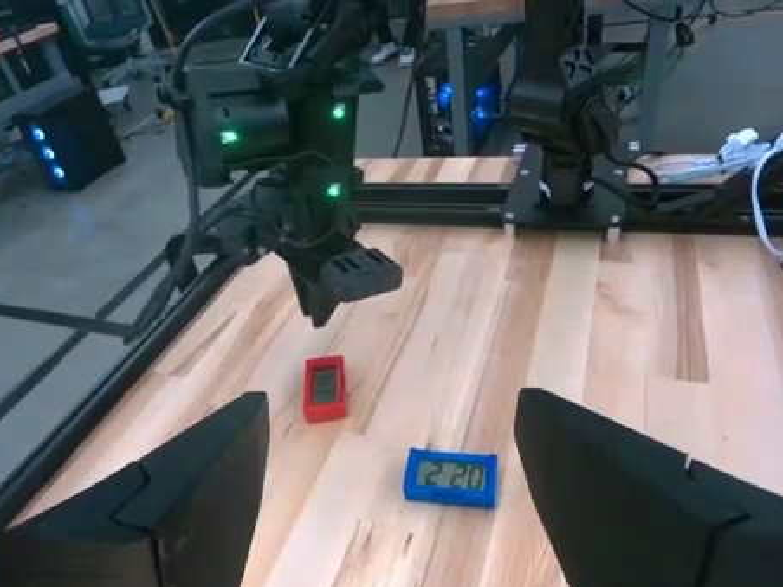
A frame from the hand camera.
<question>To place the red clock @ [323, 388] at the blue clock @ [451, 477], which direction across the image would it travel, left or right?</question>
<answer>right</answer>
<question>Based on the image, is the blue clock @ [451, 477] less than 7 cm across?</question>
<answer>yes</answer>
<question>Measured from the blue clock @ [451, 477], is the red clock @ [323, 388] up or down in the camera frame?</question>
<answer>up</answer>
